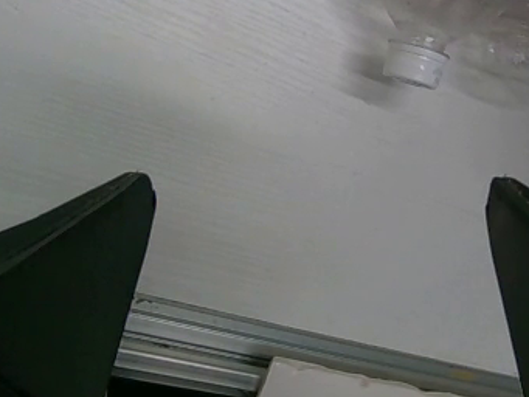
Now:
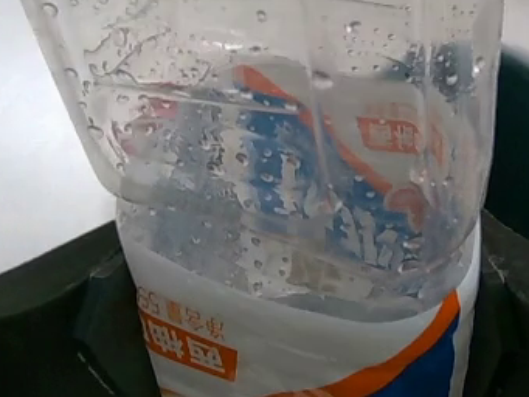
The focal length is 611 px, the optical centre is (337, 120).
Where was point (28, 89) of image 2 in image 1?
out of view
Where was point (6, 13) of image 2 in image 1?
out of view
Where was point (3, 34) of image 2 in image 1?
out of view
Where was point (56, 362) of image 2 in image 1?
on the gripper
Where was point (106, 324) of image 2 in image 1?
on the gripper
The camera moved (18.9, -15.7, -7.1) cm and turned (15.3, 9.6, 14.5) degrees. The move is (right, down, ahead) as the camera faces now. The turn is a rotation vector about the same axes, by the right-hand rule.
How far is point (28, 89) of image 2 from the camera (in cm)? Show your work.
Same point in image 1: out of view, so can't triangulate
Estimated depth ≈ 46.1 cm
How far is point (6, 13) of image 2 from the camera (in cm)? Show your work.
Same point in image 1: out of view, so can't triangulate
Estimated depth ≈ 46.6 cm
